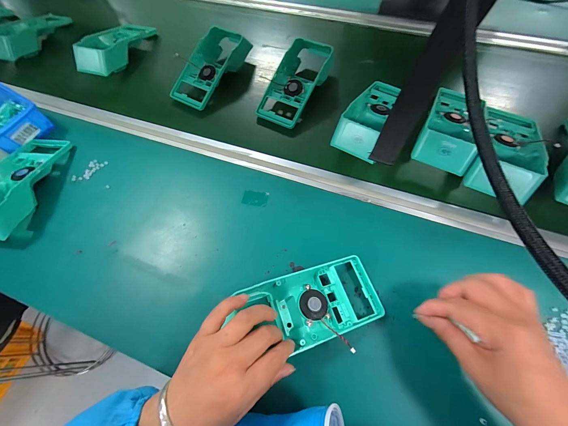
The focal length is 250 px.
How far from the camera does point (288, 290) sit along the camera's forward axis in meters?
0.315

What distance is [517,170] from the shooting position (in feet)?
1.113

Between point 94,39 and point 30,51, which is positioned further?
point 30,51

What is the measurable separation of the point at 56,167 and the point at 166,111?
32.8 centimetres

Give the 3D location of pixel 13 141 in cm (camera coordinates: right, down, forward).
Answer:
(-47.4, -12.6, 44.6)

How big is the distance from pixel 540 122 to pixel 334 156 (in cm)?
51.2

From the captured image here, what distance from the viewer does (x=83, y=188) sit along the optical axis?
42.0cm

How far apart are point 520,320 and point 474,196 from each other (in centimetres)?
22.2

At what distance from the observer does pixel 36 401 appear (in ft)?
3.366

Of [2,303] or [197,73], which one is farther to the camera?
[2,303]

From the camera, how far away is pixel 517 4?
0.594 meters

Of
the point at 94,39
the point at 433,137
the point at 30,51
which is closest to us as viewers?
the point at 433,137

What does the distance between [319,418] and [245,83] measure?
568mm

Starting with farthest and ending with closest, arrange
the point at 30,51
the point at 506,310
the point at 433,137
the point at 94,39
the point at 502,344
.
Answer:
the point at 30,51 → the point at 94,39 → the point at 433,137 → the point at 506,310 → the point at 502,344

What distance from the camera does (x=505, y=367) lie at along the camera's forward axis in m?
0.198

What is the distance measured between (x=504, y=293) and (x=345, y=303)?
0.150 metres

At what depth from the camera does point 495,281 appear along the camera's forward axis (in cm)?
24.2

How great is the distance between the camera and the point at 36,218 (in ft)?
1.312

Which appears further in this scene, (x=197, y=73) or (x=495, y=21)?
(x=495, y=21)

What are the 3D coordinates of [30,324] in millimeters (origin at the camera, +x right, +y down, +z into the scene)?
(-966, 427, 971)

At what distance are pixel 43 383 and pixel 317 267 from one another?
4.548 feet

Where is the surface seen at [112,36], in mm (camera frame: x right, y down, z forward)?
(-388, -400, 577)

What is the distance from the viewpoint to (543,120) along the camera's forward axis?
1.831ft
